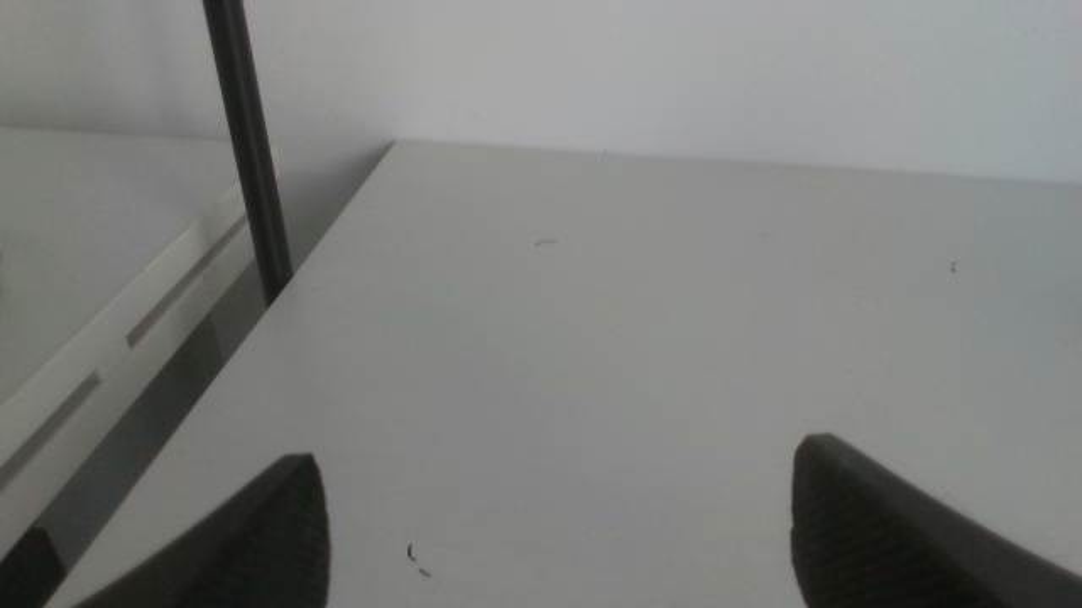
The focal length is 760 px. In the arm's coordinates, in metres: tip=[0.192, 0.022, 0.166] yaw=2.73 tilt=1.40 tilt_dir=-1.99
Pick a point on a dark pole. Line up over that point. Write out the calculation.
Dark pole: at (251, 154)
Where the gripper would land: below the picture
Error right in the picture: about -0.151 m
Error up in the picture: about 0.301 m
Picture right, in the arm's axes = (cos(yaw), sin(yaw)) = (cos(2.73), sin(2.73)) = (-0.916, 0.400)
Picture up, in the arm's axes = (-sin(yaw), cos(yaw)) = (-0.400, -0.916)
Move = error right * picture right + error up * picture up = -0.151 * (-0.916, 0.400) + 0.301 * (-0.400, -0.916) = (0.018, -0.336) m
Goal = tip + move = (0.192, 0.022) + (0.018, -0.336) = (0.210, -0.314) m
Length of the move = sqrt(0.018^2 + (-0.336)^2) = 0.336 m
Lined up before the move (within 0.02 m)? 0.336 >= 0.02, so no
